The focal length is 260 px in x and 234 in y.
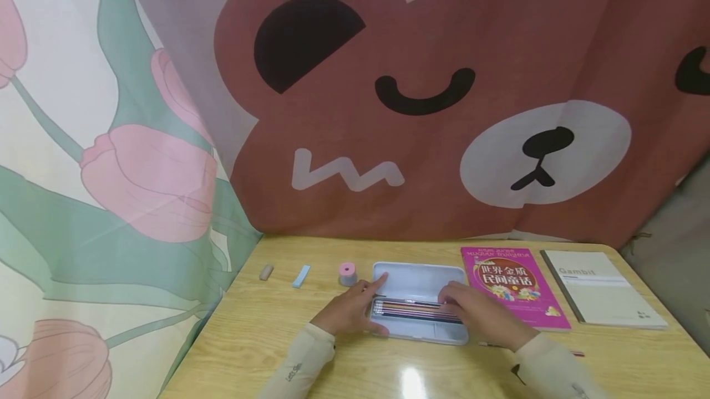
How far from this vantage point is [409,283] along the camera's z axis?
0.60 m

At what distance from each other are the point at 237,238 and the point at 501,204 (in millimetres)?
711

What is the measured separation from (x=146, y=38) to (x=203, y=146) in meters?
0.22

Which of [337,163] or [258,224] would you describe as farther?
[258,224]

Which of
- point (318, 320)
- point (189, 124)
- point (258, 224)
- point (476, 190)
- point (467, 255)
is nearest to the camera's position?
point (318, 320)

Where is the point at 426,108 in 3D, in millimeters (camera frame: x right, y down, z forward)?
(150, -206, 532)

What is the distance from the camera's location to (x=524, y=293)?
23.22 inches

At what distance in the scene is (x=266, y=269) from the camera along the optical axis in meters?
0.73

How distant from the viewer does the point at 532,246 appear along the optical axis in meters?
0.71

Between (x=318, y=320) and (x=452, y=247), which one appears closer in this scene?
(x=318, y=320)

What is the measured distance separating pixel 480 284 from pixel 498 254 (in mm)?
118

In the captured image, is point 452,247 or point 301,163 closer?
point 301,163

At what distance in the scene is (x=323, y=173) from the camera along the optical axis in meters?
0.66

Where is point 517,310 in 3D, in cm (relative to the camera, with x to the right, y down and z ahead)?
(34.8, 26.2, 55.4)

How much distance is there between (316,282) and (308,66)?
0.56 metres

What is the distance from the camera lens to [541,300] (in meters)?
0.57

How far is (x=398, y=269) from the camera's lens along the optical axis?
60.7cm

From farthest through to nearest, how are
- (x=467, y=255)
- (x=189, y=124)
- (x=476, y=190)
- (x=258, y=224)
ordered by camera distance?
(x=258, y=224)
(x=467, y=255)
(x=476, y=190)
(x=189, y=124)

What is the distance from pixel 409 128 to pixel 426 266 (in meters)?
0.34

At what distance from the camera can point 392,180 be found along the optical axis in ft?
2.13

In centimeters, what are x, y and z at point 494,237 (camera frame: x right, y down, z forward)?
(41.3, 12.2, 76.1)

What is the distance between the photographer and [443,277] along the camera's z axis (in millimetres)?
587

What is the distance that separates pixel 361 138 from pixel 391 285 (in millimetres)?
384
